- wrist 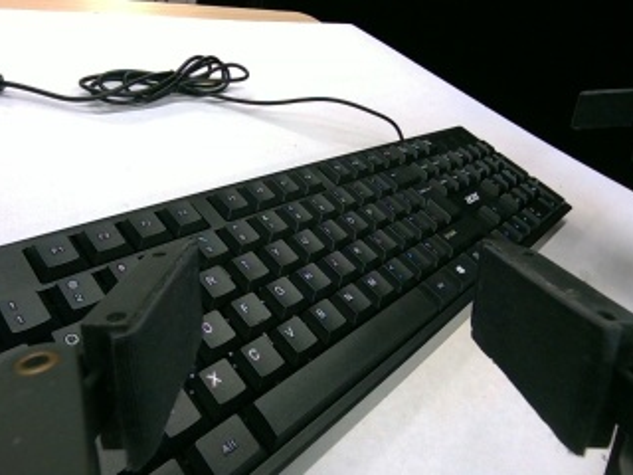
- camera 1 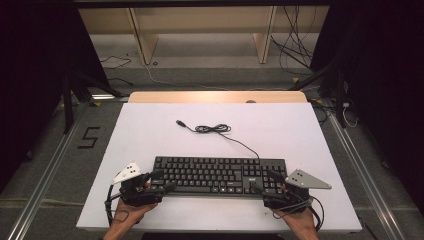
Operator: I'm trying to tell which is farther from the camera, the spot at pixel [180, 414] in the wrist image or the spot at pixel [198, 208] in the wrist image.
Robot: spot at pixel [198, 208] in the wrist image
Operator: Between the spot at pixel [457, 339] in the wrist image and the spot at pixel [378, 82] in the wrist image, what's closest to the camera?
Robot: spot at pixel [457, 339] in the wrist image
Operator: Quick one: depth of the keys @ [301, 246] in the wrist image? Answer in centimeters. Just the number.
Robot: 21.5
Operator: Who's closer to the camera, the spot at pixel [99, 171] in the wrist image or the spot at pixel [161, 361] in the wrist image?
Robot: spot at pixel [161, 361] in the wrist image
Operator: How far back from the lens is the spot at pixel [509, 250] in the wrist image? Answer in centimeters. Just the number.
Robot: 9.4
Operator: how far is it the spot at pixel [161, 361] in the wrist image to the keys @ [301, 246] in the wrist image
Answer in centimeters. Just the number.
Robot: 14.0
